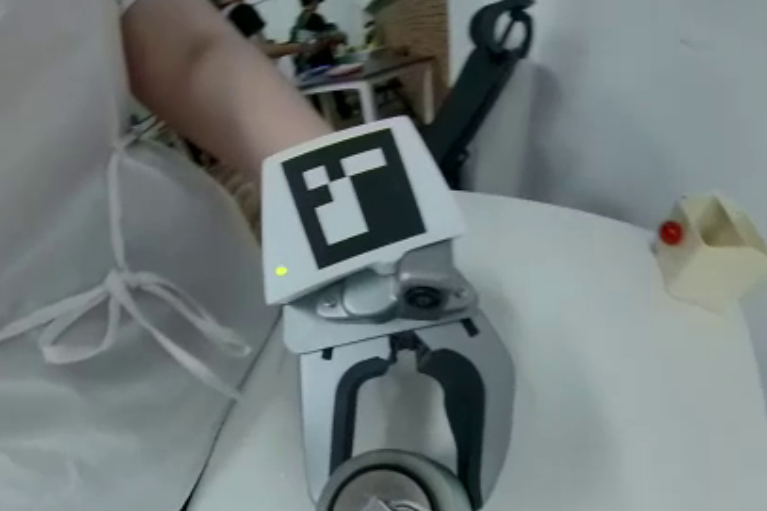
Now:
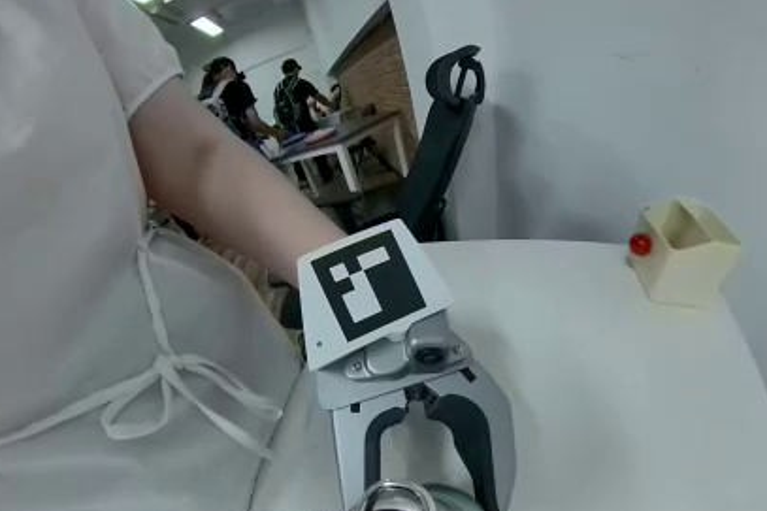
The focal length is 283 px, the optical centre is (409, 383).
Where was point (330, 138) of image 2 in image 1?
[355, 74]
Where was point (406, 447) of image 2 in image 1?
[389, 405]
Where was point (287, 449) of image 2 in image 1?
[256, 392]
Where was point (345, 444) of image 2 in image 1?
[312, 395]
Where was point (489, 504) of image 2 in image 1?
[471, 481]
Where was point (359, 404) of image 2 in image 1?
[331, 349]
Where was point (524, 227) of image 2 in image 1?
[547, 196]
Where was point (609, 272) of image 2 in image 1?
[632, 257]
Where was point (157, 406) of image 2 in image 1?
[100, 327]
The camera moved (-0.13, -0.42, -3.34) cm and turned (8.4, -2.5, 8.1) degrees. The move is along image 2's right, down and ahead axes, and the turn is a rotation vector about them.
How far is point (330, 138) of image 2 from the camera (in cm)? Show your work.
Match in image 1: (355, 74)
Lens distortion: too large to triangulate
Depth ≈ 171.2 cm
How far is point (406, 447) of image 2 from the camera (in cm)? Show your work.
Match in image 1: (389, 405)
Lens distortion: small
Corrected for the turn = (389, 405) rotated by (-8.4, 2.5, -8.1) degrees = (407, 449)
Parallax in y = 449 - 447 = 2 px, too small to triangulate
Depth ≈ 30.0 cm
